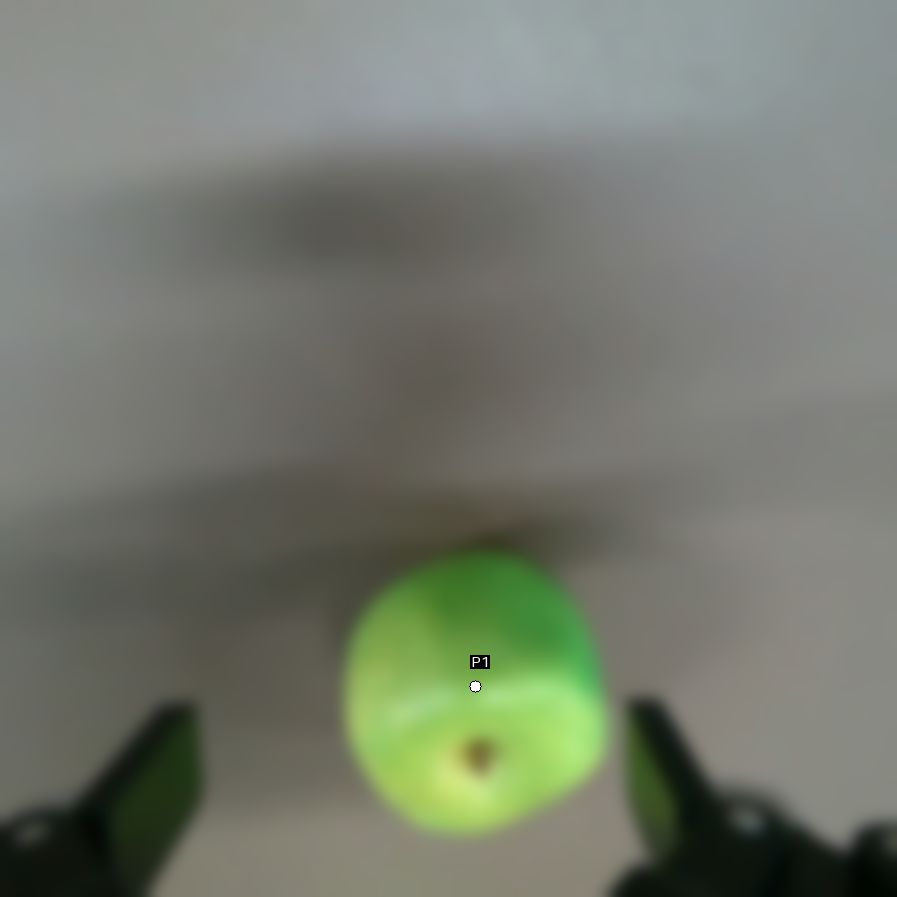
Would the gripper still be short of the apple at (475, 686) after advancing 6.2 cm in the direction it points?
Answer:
No.
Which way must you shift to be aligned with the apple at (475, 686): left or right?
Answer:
Right.
